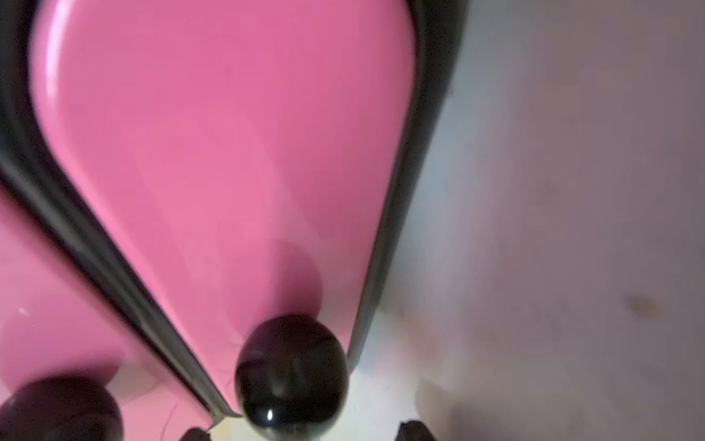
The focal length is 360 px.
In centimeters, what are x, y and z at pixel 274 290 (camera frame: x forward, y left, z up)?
(8.1, 1.8, -1.5)

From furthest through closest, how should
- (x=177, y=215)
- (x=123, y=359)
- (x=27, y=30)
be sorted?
(x=123, y=359) > (x=177, y=215) > (x=27, y=30)

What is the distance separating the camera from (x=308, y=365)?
80mm

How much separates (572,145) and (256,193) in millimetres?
45

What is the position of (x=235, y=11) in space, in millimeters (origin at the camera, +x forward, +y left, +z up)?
(42, 14, 23)

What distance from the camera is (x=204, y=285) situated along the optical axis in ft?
0.237

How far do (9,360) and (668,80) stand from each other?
0.397 feet

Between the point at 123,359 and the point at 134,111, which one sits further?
the point at 123,359

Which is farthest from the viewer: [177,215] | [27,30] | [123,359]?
[123,359]

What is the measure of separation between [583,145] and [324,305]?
0.064 meters

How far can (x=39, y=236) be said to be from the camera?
5.3 cm

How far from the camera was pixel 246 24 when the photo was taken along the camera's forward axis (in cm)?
4.4

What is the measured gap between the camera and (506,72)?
57 millimetres

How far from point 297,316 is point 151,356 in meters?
0.041

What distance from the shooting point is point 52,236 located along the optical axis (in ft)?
0.178

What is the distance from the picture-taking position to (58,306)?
64 mm

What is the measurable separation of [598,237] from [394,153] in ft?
0.105

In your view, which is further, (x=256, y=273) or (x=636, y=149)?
(x=256, y=273)

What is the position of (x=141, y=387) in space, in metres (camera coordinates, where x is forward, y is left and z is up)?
(0.095, 0.063, -0.046)

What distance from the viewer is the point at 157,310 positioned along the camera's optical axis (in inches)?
2.91

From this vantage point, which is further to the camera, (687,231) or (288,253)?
(288,253)

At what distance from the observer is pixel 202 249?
0.214 ft
